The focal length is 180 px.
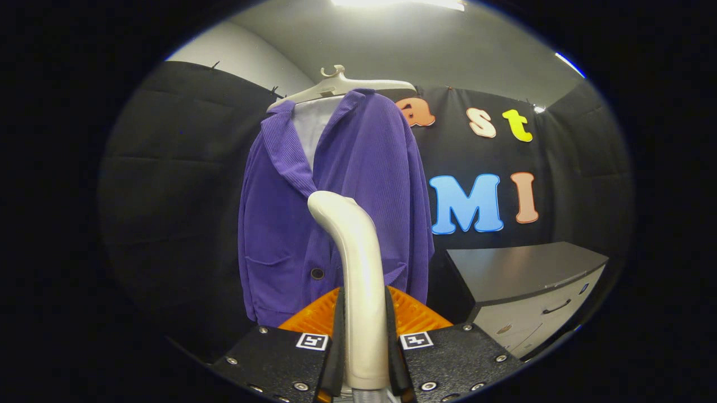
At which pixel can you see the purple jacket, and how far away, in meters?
(358, 164), 0.289 meters

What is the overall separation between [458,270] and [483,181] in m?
0.61

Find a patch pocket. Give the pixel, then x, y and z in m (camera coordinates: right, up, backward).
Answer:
(268, 269), at (-0.175, -0.147, -0.302)

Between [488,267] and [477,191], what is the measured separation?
0.53 metres

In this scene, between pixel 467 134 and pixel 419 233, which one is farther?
pixel 467 134

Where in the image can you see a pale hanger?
(338, 84)

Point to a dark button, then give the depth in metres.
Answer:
[317, 273], 0.267 metres

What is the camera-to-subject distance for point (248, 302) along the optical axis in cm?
33.1

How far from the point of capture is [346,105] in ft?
0.97

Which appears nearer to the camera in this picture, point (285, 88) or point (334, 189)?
point (334, 189)

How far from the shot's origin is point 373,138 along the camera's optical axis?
11.62 inches

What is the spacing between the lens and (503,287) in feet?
0.73

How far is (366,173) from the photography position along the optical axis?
0.948 ft

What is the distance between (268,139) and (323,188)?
15.7cm

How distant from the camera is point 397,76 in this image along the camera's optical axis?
201.9cm

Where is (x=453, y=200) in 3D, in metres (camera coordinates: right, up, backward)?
(0.437, 0.008, -0.769)

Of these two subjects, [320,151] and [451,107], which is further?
[451,107]

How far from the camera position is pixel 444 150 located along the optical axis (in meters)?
0.81

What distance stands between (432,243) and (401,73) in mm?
2855

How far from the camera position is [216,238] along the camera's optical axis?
2.169 ft

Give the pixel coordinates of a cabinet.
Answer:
[538,291]

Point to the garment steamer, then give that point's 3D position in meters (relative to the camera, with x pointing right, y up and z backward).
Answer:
[358,269], at (0.000, -0.052, -0.115)

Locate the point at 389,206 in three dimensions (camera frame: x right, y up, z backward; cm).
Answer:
(4.6, -0.8, -27.7)
